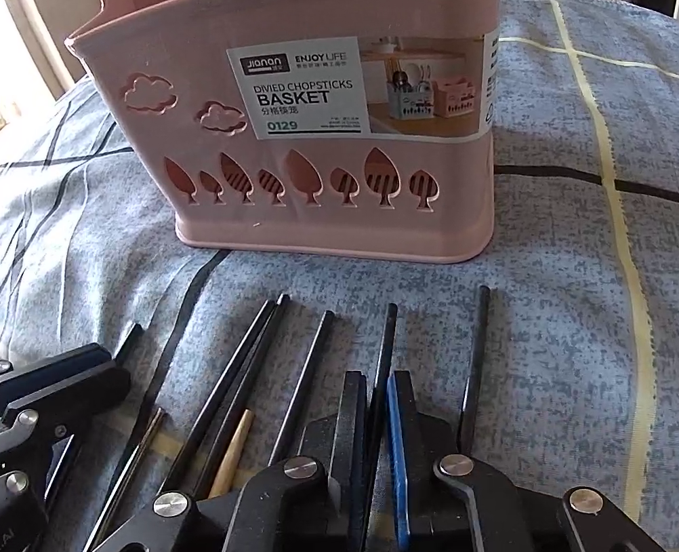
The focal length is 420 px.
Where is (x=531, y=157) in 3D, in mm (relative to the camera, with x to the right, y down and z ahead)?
(90, -56, 176)

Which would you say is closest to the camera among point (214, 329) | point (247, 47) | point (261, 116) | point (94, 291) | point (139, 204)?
point (247, 47)

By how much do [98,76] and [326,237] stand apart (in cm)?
10.9

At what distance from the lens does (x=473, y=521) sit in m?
0.059

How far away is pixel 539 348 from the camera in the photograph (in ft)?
0.404

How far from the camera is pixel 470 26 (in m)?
0.085

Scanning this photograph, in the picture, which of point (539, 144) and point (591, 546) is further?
point (539, 144)

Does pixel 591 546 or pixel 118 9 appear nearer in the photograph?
pixel 591 546

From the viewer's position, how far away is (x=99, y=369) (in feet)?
0.443

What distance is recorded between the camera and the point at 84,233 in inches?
8.17

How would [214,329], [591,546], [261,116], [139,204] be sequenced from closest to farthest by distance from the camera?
[591,546], [261,116], [214,329], [139,204]

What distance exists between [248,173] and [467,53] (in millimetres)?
89

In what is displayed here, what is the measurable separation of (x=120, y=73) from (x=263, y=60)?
0.057 m

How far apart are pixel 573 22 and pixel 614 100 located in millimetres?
137

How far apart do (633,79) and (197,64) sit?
0.880 ft

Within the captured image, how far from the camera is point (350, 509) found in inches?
2.62

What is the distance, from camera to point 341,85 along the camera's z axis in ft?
0.352

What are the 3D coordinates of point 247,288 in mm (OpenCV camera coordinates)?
(-36, 5, 162)

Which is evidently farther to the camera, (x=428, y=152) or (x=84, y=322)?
(x=84, y=322)

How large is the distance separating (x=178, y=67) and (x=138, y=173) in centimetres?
13.8

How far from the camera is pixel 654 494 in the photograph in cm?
8.5

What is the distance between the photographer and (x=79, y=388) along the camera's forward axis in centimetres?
12.3

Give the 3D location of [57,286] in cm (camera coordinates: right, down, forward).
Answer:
(-15.2, 0.5, 18.8)
